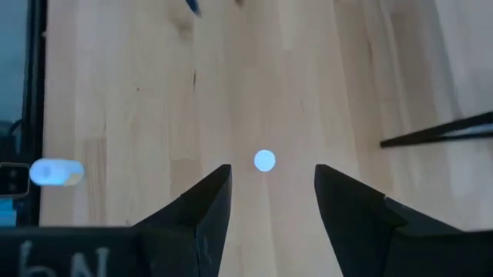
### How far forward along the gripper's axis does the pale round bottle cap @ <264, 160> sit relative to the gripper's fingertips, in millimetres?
Approximately 245 millimetres.

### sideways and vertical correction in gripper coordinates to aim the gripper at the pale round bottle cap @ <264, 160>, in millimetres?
16 millimetres right, 112 millimetres down.

